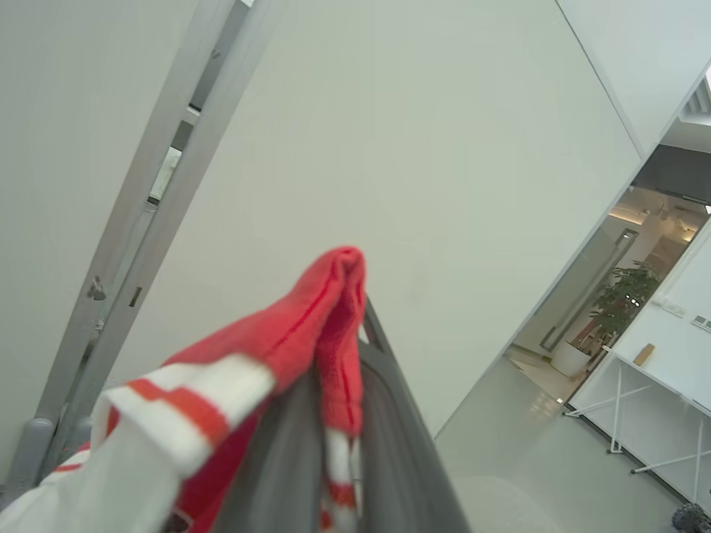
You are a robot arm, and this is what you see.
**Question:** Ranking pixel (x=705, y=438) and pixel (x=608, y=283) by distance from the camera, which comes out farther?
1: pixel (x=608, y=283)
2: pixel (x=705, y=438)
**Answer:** 1

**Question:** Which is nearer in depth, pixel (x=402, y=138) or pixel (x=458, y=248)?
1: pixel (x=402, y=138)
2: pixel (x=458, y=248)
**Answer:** 1

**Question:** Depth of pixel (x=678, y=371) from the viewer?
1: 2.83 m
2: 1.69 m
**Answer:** 1

